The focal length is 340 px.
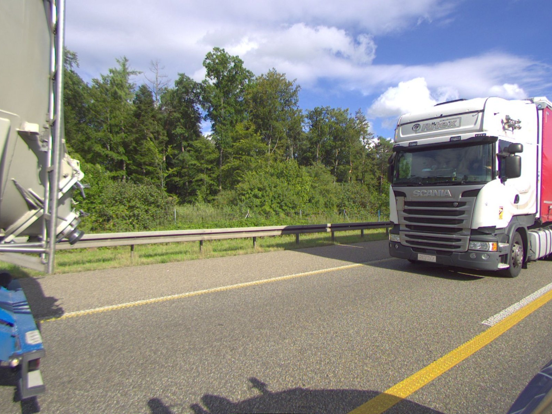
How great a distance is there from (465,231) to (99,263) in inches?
324

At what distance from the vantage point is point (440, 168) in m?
8.70

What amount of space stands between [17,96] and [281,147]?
6932cm

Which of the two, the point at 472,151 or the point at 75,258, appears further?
the point at 75,258

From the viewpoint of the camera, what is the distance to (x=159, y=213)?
17.4 m

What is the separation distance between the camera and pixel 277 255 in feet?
32.2

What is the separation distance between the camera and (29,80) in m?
2.13

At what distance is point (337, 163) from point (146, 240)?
231 ft

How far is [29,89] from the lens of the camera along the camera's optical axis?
2.16 meters

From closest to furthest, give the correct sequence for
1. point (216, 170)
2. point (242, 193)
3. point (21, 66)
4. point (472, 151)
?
point (21, 66)
point (472, 151)
point (242, 193)
point (216, 170)

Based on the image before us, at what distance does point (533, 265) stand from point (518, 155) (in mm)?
3035

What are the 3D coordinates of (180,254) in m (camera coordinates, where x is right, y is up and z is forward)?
(-2.71, -1.30, 9.73)

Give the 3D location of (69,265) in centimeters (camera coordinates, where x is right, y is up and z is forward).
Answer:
(-512, -139, 847)

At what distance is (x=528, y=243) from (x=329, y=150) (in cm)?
6969

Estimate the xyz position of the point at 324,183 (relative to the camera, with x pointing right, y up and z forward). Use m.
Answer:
(3.82, 1.77, 27.21)

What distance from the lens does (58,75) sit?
237cm

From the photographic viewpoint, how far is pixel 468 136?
6858mm

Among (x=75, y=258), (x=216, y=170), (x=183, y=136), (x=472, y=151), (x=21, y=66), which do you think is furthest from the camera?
(x=183, y=136)

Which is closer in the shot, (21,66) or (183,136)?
(21,66)

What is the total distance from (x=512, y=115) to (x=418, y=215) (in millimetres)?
2578

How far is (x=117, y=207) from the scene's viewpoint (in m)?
15.6

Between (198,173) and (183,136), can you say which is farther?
(183,136)

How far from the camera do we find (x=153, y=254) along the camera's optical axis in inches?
400
